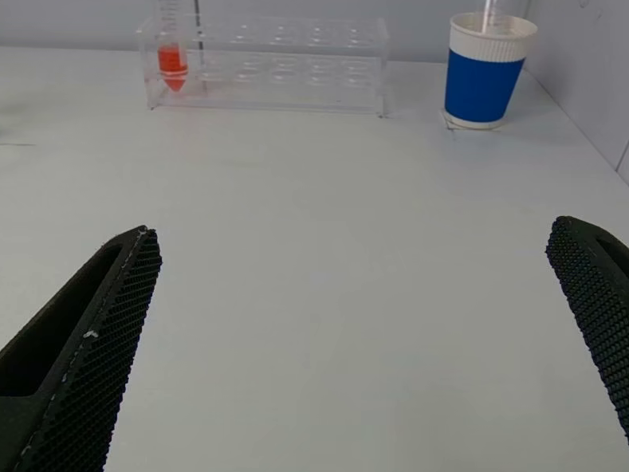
Estimate, in the real 3D scene, the distance from pixel x=430, y=380 to pixel x=57, y=281. Tell me briefly.

They're about 23 cm apart.

Okay, pixel x=181, y=122 versus pixel x=57, y=281: which one's closer to the camera? Tell me briefly.

Closer: pixel x=57, y=281

So how far away from us is pixel x=430, y=380 in this picture? Tell me briefly.

Maybe 26 cm.

From pixel x=181, y=122, how far is pixel x=11, y=376? Tell me briefly.

Straight line: 45 cm.

For my depth test, please say which of pixel x=11, y=376 and pixel x=320, y=344 is the farther object. Tell me briefly.

Pixel x=320, y=344, by depth.

How far is pixel x=320, y=344 located from pixel x=214, y=387? Tell me briefly.

~6 cm

Please tell me the depth of pixel x=430, y=336 as seen from the camera. Tell me briefly.

It's roughly 29 cm from the lens.

